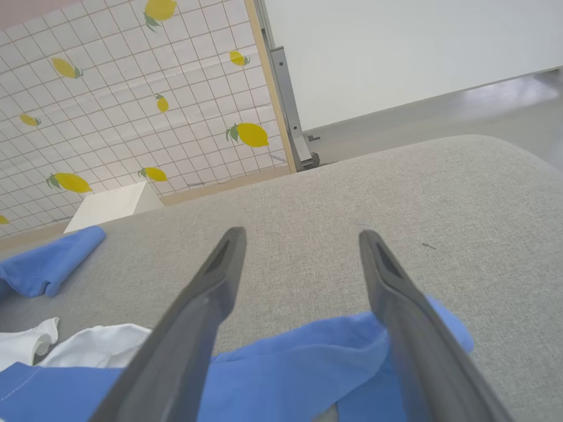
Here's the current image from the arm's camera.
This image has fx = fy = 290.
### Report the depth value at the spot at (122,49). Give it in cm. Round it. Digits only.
69

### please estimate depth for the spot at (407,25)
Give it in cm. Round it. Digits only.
87

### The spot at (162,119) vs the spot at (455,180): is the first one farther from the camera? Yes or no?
Yes

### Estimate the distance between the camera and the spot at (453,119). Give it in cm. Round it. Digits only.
102

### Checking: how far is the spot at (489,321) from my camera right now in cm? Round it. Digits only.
22

